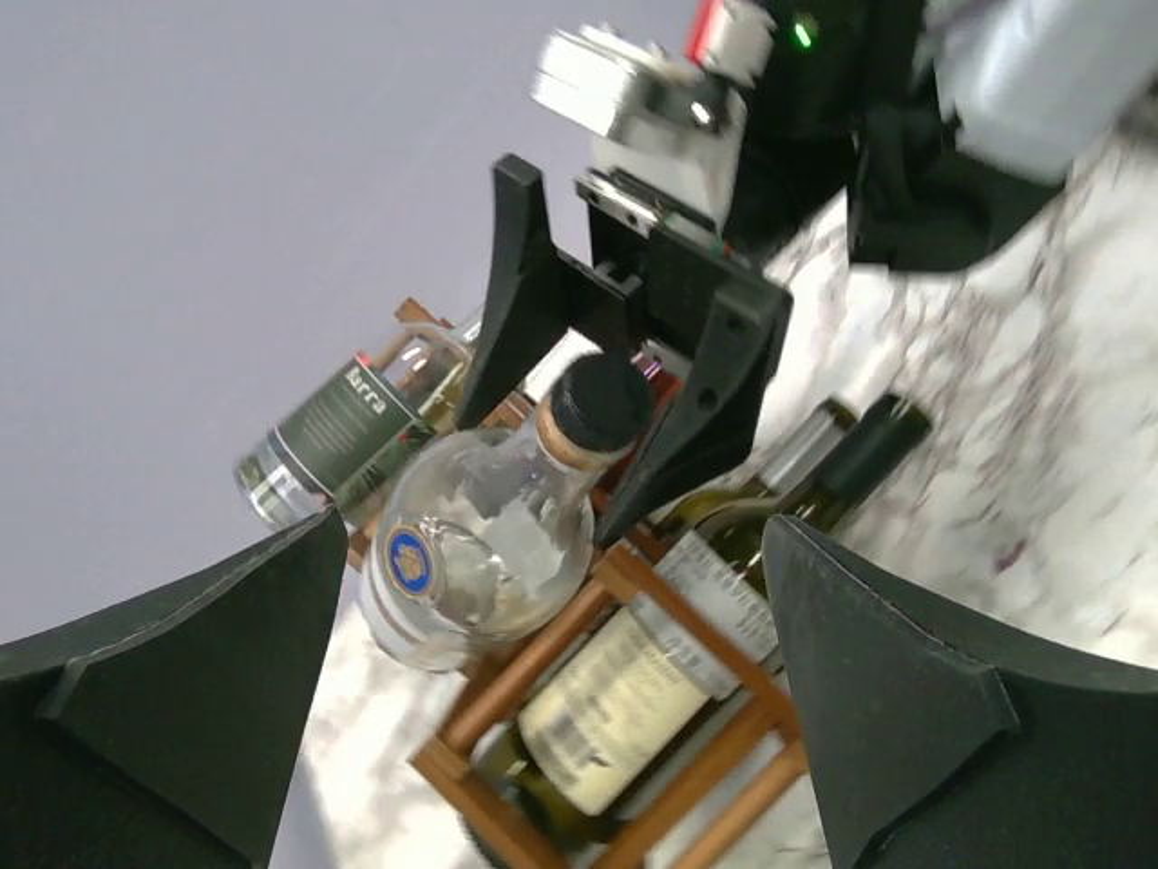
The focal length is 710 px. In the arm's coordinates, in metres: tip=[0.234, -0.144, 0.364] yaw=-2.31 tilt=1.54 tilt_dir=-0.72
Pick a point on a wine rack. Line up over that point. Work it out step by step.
Wine rack: pixel (500, 679)
Going straight down, the gripper lands at: (976, 805)
Error right in the image ≈ -0.125 m
Error up in the image ≈ 0.028 m
Image right, in the arm's axes = (cos(yaw), sin(yaw)) = (cos(-2.31), sin(-2.31)) = (-0.674, -0.739)
Image up, in the arm's axes = (-sin(yaw), cos(yaw)) = (0.739, -0.674)
Move = error right × image right + error up × image up = -0.125 × (-0.674, -0.739) + 0.028 × (0.739, -0.674) = (0.105, 0.074) m
New position = tip + move = (0.234, -0.144) + (0.105, 0.074) = (0.339, -0.070) m
Length of the move = √(0.105² + 0.074²) = 0.128 m
Lined up before the move (within 0.02 m)? 0.128 ≥ 0.02, so no
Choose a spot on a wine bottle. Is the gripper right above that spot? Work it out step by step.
Wine bottle: pixel (480, 553)
Going straight down, the gripper lands at: (976, 805)
Error right in the image ≈ -0.089 m
Error up in the image ≈ 0.055 m
Image right, in the arm's axes = (cos(yaw), sin(yaw)) = (cos(-2.31), sin(-2.31)) = (-0.674, -0.739)
Image up, in the arm's axes = (-sin(yaw), cos(yaw)) = (0.739, -0.674)
Move = error right × image right + error up × image up = -0.089 × (-0.674, -0.739) + 0.055 × (0.739, -0.674) = (0.101, 0.029) m
New position = tip + move = (0.234, -0.144) + (0.101, 0.029) = (0.335, -0.115) m
Length of the move = √(0.101² + 0.029²) = 0.105 m
Lined up (within 0.02 m)? 0.105 ≥ 0.02, so no
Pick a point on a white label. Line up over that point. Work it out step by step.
White label: pixel (637, 683)
Going straight down, the gripper lands at: (976, 805)
Error right in the image ≈ -0.088 m
Error up in the image ≈ 0.033 m
Image right, in the arm's axes = (cos(yaw), sin(yaw)) = (cos(-2.31), sin(-2.31)) = (-0.674, -0.739)
Image up, in the arm's axes = (-sin(yaw), cos(yaw)) = (0.739, -0.674)
Move = error right × image right + error up × image up = -0.088 × (-0.674, -0.739) + 0.033 × (0.739, -0.674) = (0.084, 0.043) m
New position = tip + move = (0.234, -0.144) + (0.084, 0.043) = (0.318, -0.101) m
Length of the move = √(0.084² + 0.043²) = 0.094 m
Lined up before the move (within 0.02 m)? 0.094 ≥ 0.02, so no
